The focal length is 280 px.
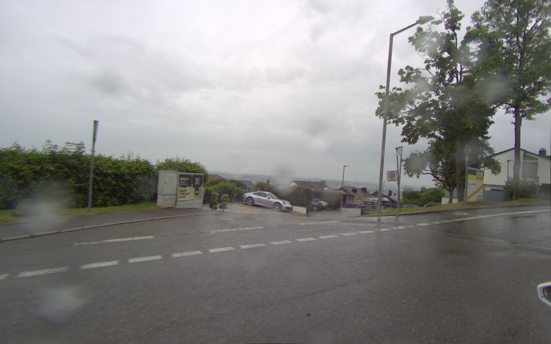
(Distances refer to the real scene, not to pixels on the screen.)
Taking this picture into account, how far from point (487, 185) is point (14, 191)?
5128 centimetres

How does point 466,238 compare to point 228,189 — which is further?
point 228,189

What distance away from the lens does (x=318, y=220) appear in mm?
9289

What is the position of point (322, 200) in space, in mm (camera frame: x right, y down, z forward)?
(6150, 3503, 38652)

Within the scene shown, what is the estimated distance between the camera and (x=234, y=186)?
2437 cm

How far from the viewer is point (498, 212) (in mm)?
12026

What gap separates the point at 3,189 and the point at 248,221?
8961 millimetres

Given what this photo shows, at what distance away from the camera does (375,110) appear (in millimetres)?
17896

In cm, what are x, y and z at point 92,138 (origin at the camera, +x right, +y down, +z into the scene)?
(-600, -111, 914)

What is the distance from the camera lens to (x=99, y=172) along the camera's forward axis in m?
11.7

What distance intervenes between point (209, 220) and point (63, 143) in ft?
23.3

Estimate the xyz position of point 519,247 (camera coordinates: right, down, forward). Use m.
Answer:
(5.18, 1.52, 6.05)

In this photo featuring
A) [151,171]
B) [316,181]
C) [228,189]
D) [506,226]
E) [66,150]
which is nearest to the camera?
[506,226]

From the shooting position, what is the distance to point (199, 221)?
8.72 m

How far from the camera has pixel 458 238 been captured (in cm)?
688

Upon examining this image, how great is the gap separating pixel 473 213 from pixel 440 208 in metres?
1.31

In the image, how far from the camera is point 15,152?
34.3 feet

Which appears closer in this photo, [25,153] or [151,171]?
[25,153]

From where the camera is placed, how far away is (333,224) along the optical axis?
8.26m

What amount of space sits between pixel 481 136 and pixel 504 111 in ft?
19.1

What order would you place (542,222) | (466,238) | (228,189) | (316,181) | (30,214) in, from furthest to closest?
(316,181), (228,189), (542,222), (30,214), (466,238)

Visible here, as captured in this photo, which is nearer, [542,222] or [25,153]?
[542,222]

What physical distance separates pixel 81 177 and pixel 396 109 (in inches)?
643
